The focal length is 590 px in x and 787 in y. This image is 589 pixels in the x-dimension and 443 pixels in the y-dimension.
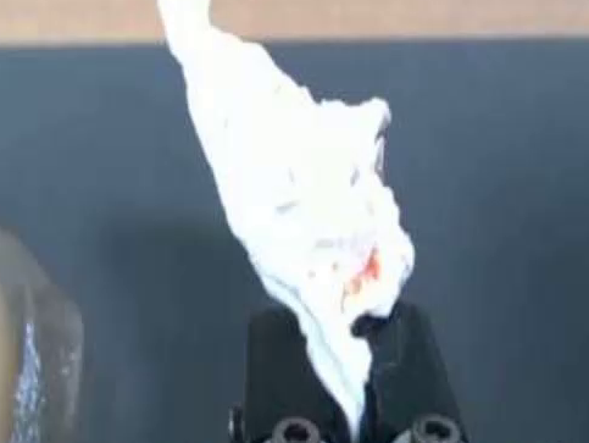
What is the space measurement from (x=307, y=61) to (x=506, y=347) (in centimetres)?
10.4

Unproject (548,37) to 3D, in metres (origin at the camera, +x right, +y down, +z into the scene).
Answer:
(0.096, -0.052, 0.230)

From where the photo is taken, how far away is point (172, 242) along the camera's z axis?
0.175 m

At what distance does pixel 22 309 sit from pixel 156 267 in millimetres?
44

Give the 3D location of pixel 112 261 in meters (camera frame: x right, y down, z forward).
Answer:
(-0.053, 0.009, 0.171)

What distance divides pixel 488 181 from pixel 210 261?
90mm

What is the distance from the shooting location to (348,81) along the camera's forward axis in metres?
0.213

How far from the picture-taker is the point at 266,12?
235mm

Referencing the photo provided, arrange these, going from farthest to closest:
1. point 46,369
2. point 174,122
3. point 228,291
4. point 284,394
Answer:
point 174,122 → point 228,291 → point 46,369 → point 284,394

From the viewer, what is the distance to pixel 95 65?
0.215 meters

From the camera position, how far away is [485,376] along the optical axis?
156mm

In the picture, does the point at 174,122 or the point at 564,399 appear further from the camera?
the point at 174,122

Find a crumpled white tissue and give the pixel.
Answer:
(295, 175)

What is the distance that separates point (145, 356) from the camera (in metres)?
0.156

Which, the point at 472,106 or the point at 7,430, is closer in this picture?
the point at 7,430

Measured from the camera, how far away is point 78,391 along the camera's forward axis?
15.0cm

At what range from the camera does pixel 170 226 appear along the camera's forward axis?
178 mm

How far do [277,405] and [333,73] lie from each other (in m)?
0.129
